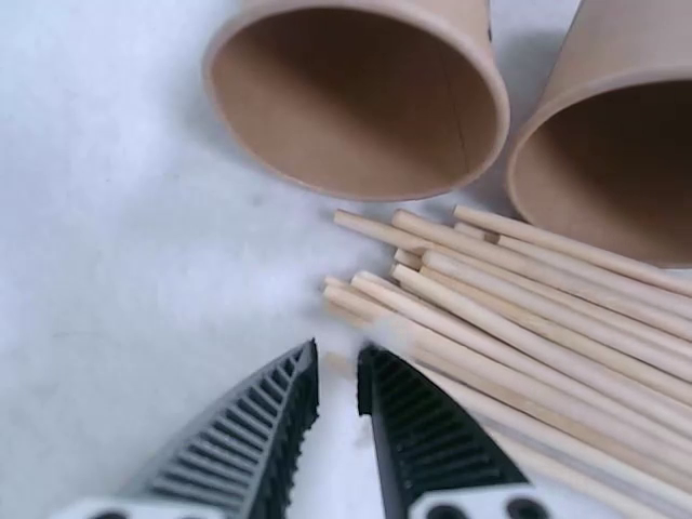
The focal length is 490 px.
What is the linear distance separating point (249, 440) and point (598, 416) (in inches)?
3.78

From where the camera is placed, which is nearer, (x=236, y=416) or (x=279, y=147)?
(x=236, y=416)

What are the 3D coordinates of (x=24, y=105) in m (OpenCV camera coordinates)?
(-0.107, -0.051, 0.163)

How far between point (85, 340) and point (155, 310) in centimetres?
2.1

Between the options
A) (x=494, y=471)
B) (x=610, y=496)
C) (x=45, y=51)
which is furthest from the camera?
(x=45, y=51)

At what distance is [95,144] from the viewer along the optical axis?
0.160 metres

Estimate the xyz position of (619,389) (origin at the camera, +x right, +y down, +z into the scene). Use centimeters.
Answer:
(7.5, 3.6, 13.4)

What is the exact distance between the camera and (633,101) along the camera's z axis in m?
0.169

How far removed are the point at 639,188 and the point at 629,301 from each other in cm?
4.1

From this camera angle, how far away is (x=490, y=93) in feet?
0.347

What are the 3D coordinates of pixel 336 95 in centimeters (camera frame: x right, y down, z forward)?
(-0.3, -5.4, 16.1)

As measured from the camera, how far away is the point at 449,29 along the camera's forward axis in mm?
92

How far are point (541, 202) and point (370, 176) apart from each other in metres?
0.053

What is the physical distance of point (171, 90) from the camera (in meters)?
0.165

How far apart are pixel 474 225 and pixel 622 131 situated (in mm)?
66

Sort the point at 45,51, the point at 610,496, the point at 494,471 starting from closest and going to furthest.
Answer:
the point at 494,471 → the point at 610,496 → the point at 45,51

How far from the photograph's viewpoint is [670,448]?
0.430ft

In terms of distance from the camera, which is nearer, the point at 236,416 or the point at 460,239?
the point at 236,416

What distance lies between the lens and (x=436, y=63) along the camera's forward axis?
0.163 m

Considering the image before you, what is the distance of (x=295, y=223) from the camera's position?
155mm

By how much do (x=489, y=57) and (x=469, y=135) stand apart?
35mm

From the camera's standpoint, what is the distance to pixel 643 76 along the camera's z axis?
9.7cm
